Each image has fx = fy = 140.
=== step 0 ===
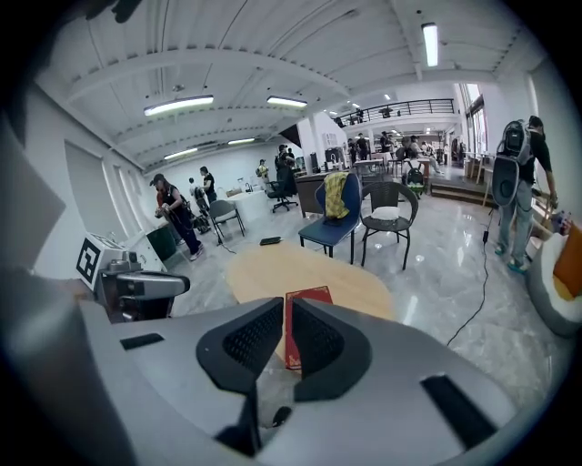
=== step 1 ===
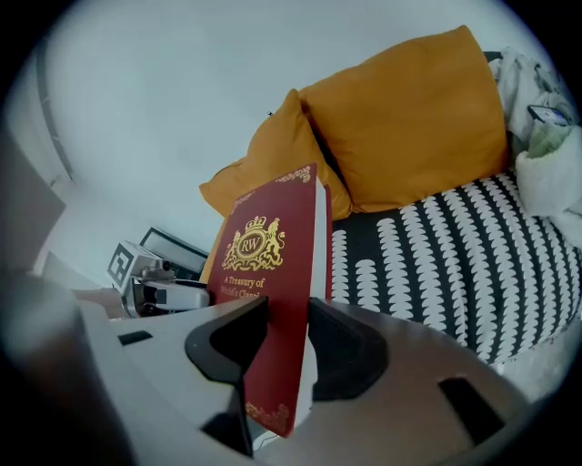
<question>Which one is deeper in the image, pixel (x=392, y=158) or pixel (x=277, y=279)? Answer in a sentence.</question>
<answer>Ranking pixel (x=277, y=279) and pixel (x=392, y=158) by depth, the farther comes out as pixel (x=392, y=158).</answer>
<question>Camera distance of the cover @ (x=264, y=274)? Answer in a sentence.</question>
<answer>The cover @ (x=264, y=274) appears at a camera distance of 0.12 m.</answer>
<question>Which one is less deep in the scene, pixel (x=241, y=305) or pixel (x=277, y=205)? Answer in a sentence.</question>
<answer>Weighing pixel (x=241, y=305) against pixel (x=277, y=205) for camera distance, the nearer is pixel (x=241, y=305).</answer>
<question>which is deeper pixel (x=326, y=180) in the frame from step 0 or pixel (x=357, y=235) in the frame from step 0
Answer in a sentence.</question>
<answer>Of the two, pixel (x=326, y=180) in the frame from step 0 and pixel (x=357, y=235) in the frame from step 0, the farther is pixel (x=357, y=235) in the frame from step 0.</answer>
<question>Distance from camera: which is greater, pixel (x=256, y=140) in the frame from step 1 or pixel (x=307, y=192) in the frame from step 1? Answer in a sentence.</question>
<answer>Comparing how far pixel (x=256, y=140) in the frame from step 1 and pixel (x=307, y=192) in the frame from step 1 are from the camera, the farther is pixel (x=256, y=140) in the frame from step 1.</answer>
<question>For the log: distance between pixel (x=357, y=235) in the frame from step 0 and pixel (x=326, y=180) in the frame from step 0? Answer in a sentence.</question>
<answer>The actual distance between pixel (x=357, y=235) in the frame from step 0 and pixel (x=326, y=180) in the frame from step 0 is close to 0.89 m.</answer>
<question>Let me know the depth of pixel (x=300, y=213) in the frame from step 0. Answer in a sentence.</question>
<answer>Measured from the camera, pixel (x=300, y=213) in the frame from step 0 is 2.79 m away.</answer>
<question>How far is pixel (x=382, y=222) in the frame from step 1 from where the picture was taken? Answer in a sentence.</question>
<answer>Pixel (x=382, y=222) in the frame from step 1 sits 0.32 m from the camera.</answer>
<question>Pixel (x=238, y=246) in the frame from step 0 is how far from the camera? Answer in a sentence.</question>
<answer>Looking through the camera, pixel (x=238, y=246) in the frame from step 0 is about 2.10 m away.</answer>
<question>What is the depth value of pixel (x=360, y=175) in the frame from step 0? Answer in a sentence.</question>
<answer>Seen from the camera, pixel (x=360, y=175) in the frame from step 0 lies at a depth of 3.57 m.</answer>
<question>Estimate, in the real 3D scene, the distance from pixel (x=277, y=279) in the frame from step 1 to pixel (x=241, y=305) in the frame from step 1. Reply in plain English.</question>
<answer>Straight-line distance, pixel (x=277, y=279) in the frame from step 1 to pixel (x=241, y=305) in the frame from step 1: 0.04 m.</answer>
